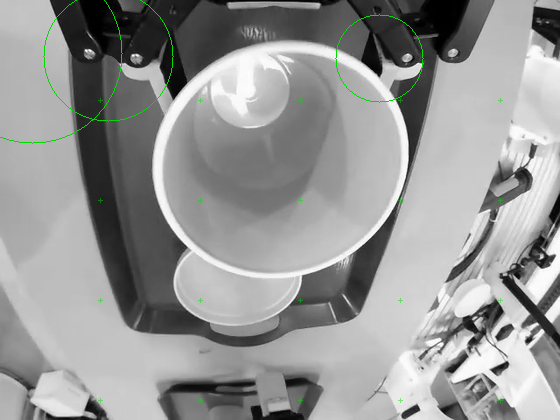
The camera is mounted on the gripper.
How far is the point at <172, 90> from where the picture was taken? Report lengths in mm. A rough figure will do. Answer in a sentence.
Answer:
The point at <172, 90> lies at roughly 112 millimetres from the camera.
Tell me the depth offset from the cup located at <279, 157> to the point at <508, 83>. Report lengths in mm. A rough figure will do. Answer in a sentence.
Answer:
The point at <508, 83> sits deeper in the scene than the cup located at <279, 157>, by 103 millimetres.
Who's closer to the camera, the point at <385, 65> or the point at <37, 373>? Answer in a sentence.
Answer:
Of the point at <385, 65> and the point at <37, 373>, the shallower in depth is the point at <385, 65>.
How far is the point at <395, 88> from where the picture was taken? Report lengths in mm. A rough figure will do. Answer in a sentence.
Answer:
The z-distance from the camera to the point at <395, 88> is 255 millimetres.
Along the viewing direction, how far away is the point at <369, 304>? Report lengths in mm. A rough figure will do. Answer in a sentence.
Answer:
From where the picture was taken, the point at <369, 304> is about 416 millimetres away.
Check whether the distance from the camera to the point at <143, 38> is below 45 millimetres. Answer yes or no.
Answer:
No.
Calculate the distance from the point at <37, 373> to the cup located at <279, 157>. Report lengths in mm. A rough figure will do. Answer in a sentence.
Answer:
Between the point at <37, 373> and the cup located at <279, 157>, the distance is 2920 millimetres.
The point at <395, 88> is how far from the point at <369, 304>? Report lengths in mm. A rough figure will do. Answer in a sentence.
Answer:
The straight-line distance between the point at <369, 304> and the point at <395, 88> is 293 millimetres.
